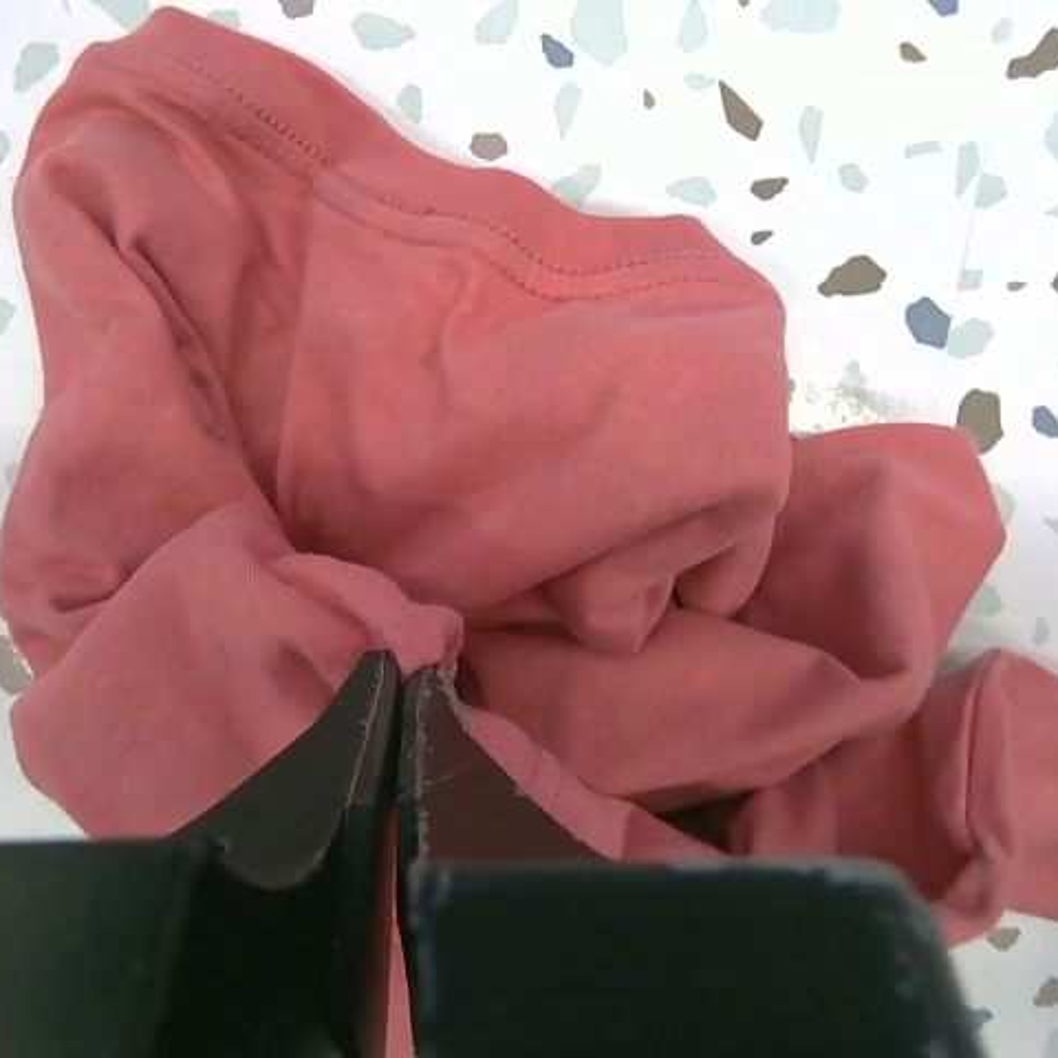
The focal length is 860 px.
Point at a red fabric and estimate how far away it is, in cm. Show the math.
Position in the image: (380, 397)
Endpoints: (44, 412), (1000, 527)
Apparent size = sqrt((1000 - 44)^2 + (527 - 412)^2) = 963 px
Actual size ≈ 23.3 cm
Depth = focal length * actual size / apparent size = 860 * 23.3 / 963 = 20.8 cm
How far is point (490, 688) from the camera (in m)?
0.204
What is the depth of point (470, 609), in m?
0.197
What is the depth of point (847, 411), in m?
0.247
